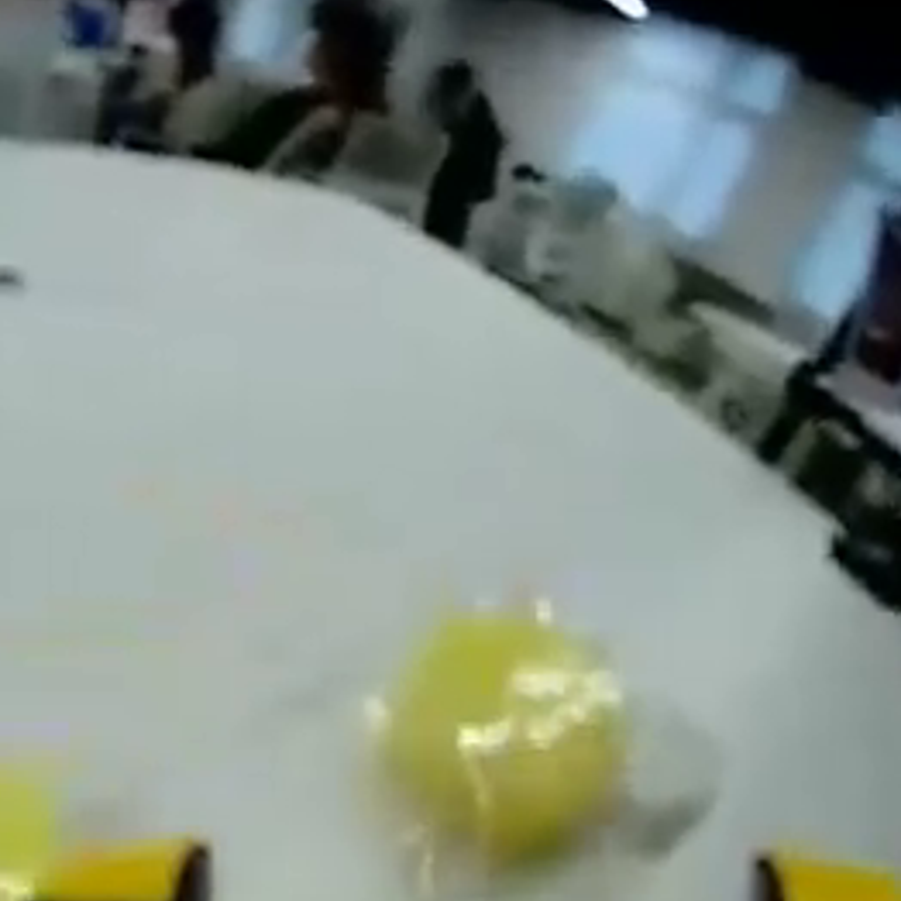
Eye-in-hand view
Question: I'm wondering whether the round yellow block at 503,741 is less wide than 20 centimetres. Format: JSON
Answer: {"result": true}

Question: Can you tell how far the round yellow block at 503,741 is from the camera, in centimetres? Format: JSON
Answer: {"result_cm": 19.9}

